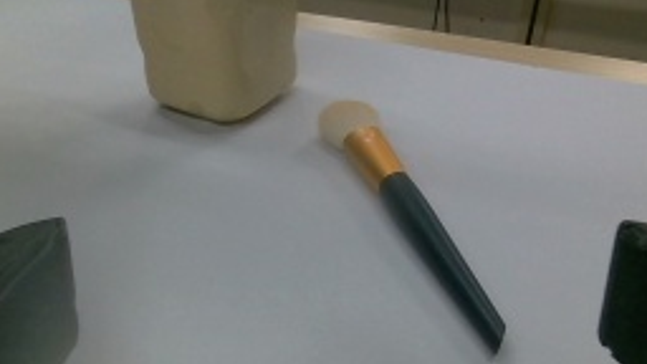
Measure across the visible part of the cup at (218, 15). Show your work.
True span ≈ 9.7 cm
Edges: (135, 19), (297, 12)
Span in pixels = √((297 - 135)² + (19 - 12)²) = 162 px
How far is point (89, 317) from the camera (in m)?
0.22
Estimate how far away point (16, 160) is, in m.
0.32
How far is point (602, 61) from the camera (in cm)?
45.6
